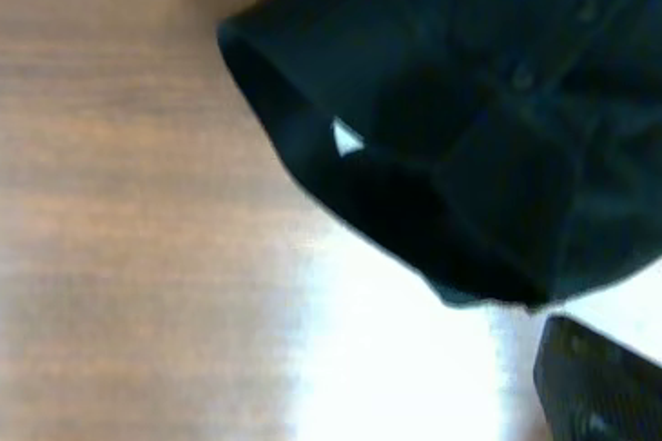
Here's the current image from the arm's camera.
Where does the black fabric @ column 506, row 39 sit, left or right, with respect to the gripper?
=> Right.
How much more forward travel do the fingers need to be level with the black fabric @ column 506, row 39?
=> 18.8 centimetres.
